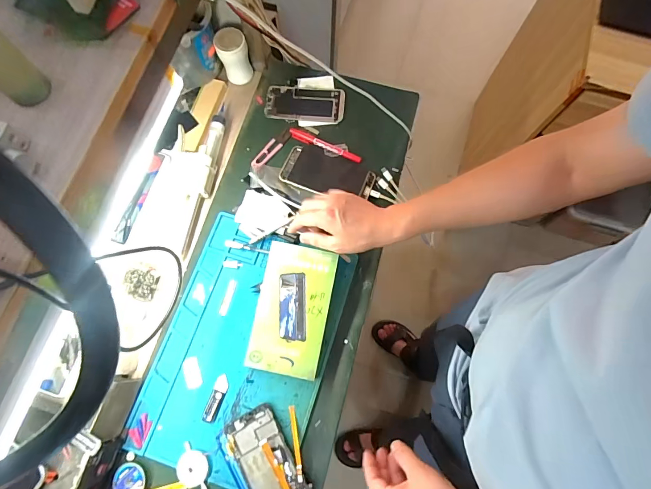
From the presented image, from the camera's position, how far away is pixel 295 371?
0.520m

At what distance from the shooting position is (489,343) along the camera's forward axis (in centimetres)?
35.4

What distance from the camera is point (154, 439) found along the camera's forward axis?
511 mm

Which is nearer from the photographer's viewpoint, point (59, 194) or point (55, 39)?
point (59, 194)

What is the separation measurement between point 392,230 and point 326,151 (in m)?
0.243

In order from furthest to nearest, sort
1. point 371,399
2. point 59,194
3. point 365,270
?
point 371,399 > point 365,270 > point 59,194

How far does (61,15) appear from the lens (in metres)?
0.342

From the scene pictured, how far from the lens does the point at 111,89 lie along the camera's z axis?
0.343m

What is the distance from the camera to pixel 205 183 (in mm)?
586

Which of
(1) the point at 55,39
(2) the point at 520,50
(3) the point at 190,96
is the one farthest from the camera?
(2) the point at 520,50

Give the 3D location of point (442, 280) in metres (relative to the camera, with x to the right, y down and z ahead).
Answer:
(0.412, 0.127, 1.249)

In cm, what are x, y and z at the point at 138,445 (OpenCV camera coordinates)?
(-26.6, 28.6, 50.7)

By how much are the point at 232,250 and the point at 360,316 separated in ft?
0.761

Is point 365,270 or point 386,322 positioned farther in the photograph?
point 386,322

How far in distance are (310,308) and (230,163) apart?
295 millimetres

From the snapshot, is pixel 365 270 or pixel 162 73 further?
pixel 365 270

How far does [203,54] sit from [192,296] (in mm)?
404

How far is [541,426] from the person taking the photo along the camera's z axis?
27.4 centimetres

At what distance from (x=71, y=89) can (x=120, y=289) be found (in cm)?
33.3

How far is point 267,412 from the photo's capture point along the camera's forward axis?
51.7 centimetres

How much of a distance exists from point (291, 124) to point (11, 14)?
39.8 cm

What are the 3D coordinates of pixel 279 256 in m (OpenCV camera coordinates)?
(-0.071, 0.019, 0.550)

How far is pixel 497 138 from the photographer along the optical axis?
1105 mm
